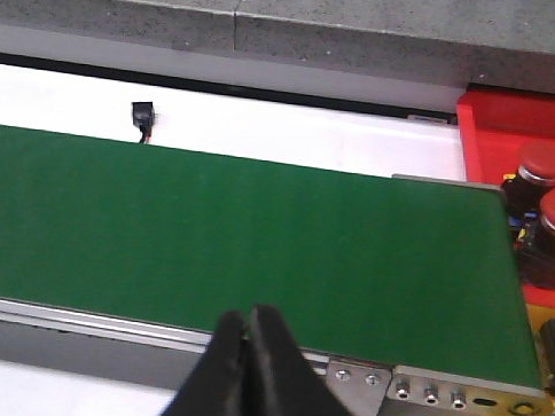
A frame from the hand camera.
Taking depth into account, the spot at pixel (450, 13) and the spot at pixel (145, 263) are 0.375 m apart.
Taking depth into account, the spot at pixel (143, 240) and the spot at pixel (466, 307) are 0.195 m apart.
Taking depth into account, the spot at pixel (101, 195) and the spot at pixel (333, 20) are 0.270 m apart.
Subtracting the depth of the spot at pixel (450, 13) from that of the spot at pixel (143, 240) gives -0.183 m.
